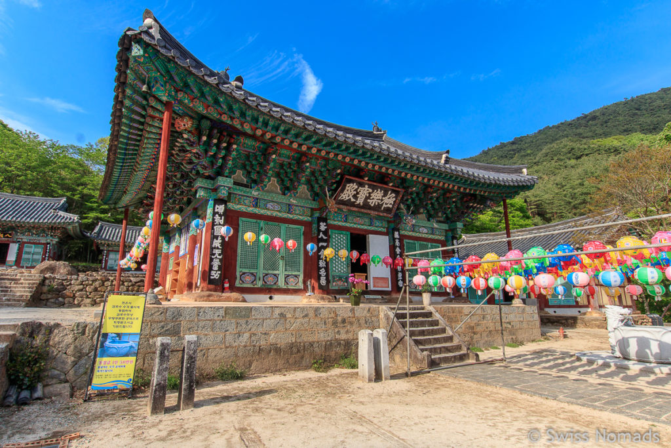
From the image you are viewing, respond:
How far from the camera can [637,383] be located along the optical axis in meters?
6.13

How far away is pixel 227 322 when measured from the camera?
6.39 m

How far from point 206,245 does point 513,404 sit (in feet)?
26.1

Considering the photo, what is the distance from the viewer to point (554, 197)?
3938 centimetres

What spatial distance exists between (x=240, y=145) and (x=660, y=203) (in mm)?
18321

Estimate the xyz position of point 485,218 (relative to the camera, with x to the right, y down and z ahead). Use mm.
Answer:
(14594, -575, 32062)

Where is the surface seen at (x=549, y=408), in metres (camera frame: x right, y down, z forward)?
(3.06, 2.63, 4.71)

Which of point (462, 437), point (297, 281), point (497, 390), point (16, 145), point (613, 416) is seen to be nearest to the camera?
point (462, 437)

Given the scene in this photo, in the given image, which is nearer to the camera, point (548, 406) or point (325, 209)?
point (548, 406)

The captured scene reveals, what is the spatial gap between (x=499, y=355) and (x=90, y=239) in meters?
27.8

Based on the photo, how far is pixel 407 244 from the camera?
13219mm

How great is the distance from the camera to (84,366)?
16.8 feet

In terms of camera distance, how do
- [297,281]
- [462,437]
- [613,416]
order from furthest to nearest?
[297,281], [613,416], [462,437]

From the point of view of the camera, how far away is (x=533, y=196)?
40906 mm

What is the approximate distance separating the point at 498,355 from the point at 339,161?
23.5 ft

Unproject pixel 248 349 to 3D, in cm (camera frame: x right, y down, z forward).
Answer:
(-172, 248, 653)

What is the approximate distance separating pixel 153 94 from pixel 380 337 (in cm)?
680

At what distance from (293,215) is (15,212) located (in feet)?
73.0

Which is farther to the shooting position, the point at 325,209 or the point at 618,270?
the point at 325,209

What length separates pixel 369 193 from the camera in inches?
462

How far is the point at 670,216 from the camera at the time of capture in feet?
13.1

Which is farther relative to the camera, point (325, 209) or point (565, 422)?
point (325, 209)

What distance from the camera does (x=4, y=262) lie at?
20.8 meters
